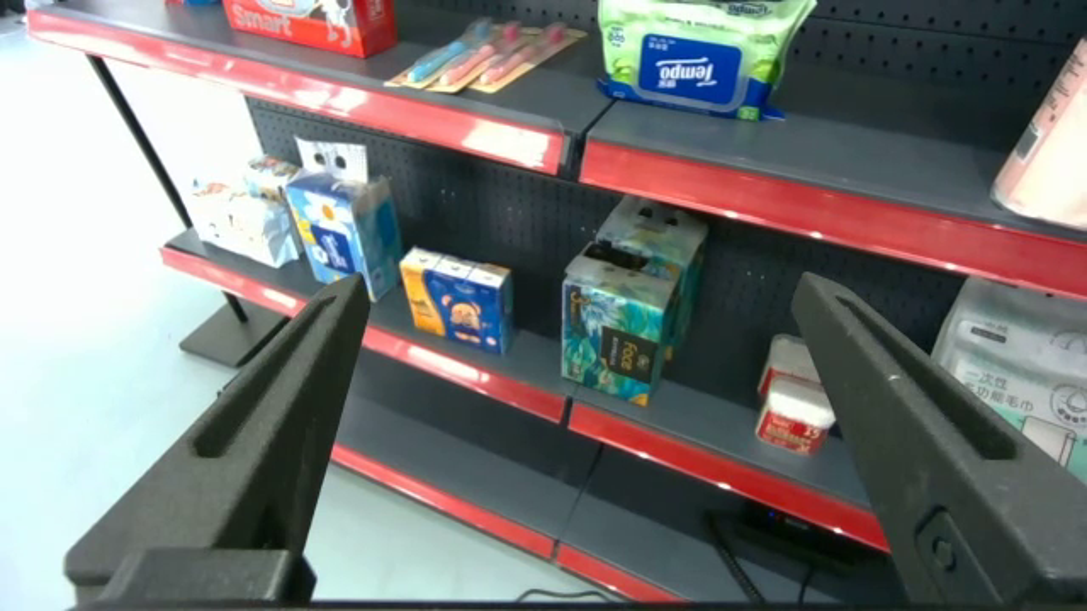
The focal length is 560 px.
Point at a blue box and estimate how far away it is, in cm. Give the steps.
Location: (340, 229)
Opposite edges: (303, 242), (396, 223)
Size in the image = √((396 - 303)² + (242 - 223)²) = 95 px
Actual size ≈ 15.7 cm
Distance = focal length × actual size / size in the image = 560 × 15.7 / 95 = 92.5 cm
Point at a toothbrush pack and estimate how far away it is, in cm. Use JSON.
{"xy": [484, 55], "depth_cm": 63.7}
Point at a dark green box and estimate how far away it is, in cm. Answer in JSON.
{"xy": [629, 314], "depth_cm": 68.3}
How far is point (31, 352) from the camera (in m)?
1.536
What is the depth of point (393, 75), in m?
0.618
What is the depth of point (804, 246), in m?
0.781
